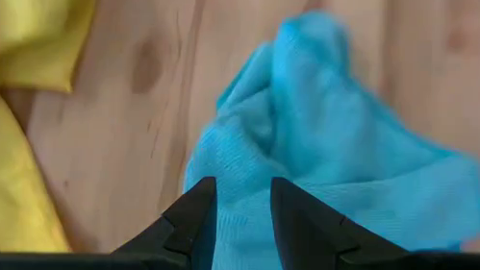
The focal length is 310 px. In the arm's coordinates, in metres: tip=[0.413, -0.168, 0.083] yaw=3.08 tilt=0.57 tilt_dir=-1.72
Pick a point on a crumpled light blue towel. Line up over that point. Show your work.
Crumpled light blue towel: pixel (331, 156)
Spot straight below the gripper: (233, 198)
Offset right in the picture ≈ 0.056 m
Offset up in the picture ≈ 0.022 m
Picture right, in the arm's axes = (cos(yaw), sin(yaw)) = (cos(3.08), sin(3.08)) = (-0.998, 0.062)
Picture up, in the arm's axes = (-sin(yaw), cos(yaw)) = (-0.062, -0.998)
Move = offset right × picture right + offset up × picture up = 0.056 × (-0.998, 0.062) + 0.022 × (-0.062, -0.998) = (-0.057, -0.018) m
New position = tip + move = (0.413, -0.168) + (-0.057, -0.018) = (0.356, -0.186) m
Length of the move = √((-0.057)² + (-0.018)²) = 0.060 m
Already lined up (within 0.02 m)? 0.060 ≥ 0.02, so no
